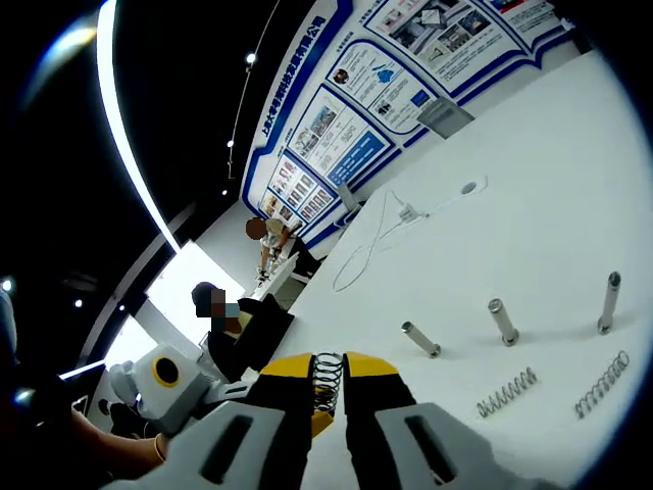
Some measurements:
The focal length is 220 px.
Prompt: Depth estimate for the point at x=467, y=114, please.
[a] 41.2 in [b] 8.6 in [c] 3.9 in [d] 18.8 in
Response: a

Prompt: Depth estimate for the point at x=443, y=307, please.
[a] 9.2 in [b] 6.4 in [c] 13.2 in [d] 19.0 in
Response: a

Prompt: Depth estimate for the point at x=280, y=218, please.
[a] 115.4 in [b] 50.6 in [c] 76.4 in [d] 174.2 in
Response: d

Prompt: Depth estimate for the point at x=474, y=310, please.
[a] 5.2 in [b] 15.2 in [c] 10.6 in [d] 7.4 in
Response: d

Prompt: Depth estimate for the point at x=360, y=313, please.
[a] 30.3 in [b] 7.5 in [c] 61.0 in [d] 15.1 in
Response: d

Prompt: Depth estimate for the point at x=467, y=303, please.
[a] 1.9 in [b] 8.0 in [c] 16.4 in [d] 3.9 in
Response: b

